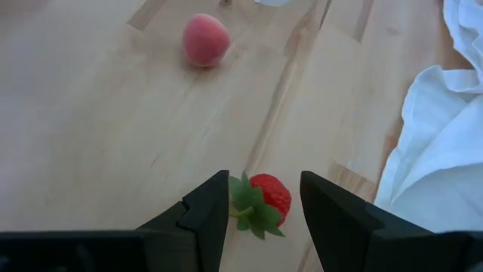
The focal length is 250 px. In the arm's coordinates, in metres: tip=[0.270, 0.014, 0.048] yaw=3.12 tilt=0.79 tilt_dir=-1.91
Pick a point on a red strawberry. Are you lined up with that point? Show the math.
Red strawberry: at (271, 198)
Going straight down, the gripper lands at: (252, 188)
Gap right in the picture ≈ 0.009 m
Gap up in the picture ≈ -0.005 m
Picture right, in the arm's axes = (cos(yaw), sin(yaw)) = (cos(3.12), sin(3.12)) = (-1.000, 0.022)
Picture up, in the arm's axes = (-sin(yaw), cos(yaw)) = (-0.022, -1.000)
Move = gap right × picture right + gap up × picture up = 0.009 × (-1.000, 0.022) + (-0.005) × (-0.022, -1.000) = (-0.009, 0.005) m
Target = tip + move = (0.270, 0.014) + (-0.009, 0.005) = (0.261, 0.019) m
Distance to move = √((-0.009)² + 0.005²) = 0.010 m
Lined up (within 0.02 m)? 0.010 < 0.02, so yes
